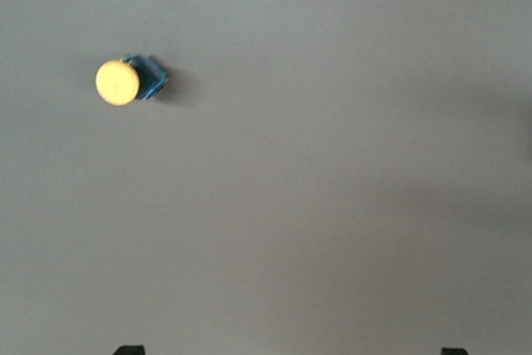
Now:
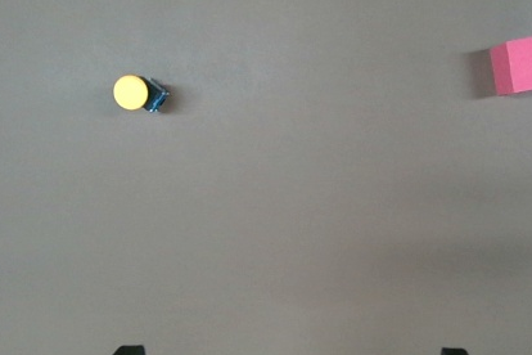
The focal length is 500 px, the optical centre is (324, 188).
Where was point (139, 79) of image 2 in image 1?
[130, 67]
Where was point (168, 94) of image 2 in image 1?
[169, 80]
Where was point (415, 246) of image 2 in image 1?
[424, 308]
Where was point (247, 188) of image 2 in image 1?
[245, 206]
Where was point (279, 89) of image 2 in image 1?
[304, 101]
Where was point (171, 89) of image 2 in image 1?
[173, 73]
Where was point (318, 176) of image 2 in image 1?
[329, 211]
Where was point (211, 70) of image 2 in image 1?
[225, 60]
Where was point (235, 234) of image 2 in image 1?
[222, 253]
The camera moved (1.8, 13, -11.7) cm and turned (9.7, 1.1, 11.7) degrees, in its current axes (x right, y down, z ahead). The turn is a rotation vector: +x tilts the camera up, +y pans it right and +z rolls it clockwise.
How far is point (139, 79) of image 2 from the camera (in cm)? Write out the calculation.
In image 1: (130, 67)
Lens distortion: small
With the camera's turn undone = (130, 67) rotated by (-9.7, -1.1, -11.7) degrees = (111, 195)
Shift in y = 195 - 79 = 116 px
Pixels from centre = 195 - 188 = 7 px
Depth = (focal length × move down - pixels from centre × move ahead) / shift = (500 × 13 - 7 × (-11.7)) / 116 = (6500 - (-81.9)) / 116 = 6581.9 / 116 = 56.7 cm
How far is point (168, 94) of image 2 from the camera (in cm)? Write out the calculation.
In image 1: (169, 80)
Lens distortion: small
With the camera's turn undone = (169, 80) rotated by (-9.7, -1.1, -11.7) degrees = (151, 199)
Shift in y = 199 - 94 = 105 px
Pixels from centre = 199 - 188 = 11 px
Depth = (focal length × move down - pixels from centre × move ahead) / shift = (500 × 13 - 11 × (-11.7)) / 105 = (6500 - (-128.7)) / 105 = 6628.7 / 105 = 63.1 cm
